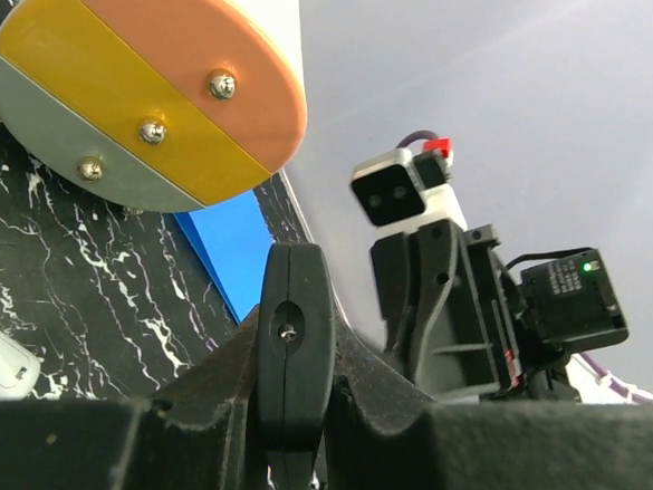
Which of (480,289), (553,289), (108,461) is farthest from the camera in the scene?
(553,289)

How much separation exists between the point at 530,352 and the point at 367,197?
0.164m

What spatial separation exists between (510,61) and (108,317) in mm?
653

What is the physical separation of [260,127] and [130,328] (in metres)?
0.235

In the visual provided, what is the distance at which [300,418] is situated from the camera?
0.080 m

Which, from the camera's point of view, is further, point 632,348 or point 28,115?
point 632,348

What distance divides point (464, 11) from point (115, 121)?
578mm

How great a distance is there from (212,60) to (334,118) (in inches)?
20.95

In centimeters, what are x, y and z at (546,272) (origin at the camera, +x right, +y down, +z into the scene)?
(15.0, 1.9, 33.5)

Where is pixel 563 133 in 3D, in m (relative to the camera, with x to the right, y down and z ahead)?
(0.348, -0.164, 0.728)

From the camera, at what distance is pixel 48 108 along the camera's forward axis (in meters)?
0.363

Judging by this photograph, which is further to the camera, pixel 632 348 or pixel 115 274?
pixel 632 348

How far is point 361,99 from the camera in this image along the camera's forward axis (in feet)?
2.731

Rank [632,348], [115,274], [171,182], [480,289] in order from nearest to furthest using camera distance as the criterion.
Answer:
1. [480,289]
2. [171,182]
3. [115,274]
4. [632,348]

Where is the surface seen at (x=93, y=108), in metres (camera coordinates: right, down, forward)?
(-0.181, -0.105, 0.366)

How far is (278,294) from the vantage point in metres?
0.090

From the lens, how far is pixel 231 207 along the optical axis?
65.1 cm

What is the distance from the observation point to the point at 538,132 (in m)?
0.741

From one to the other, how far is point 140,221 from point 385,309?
1.149 feet

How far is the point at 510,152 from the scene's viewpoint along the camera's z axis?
76.2cm

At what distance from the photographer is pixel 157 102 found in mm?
366

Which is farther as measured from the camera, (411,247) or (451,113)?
(451,113)

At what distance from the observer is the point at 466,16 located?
739 millimetres
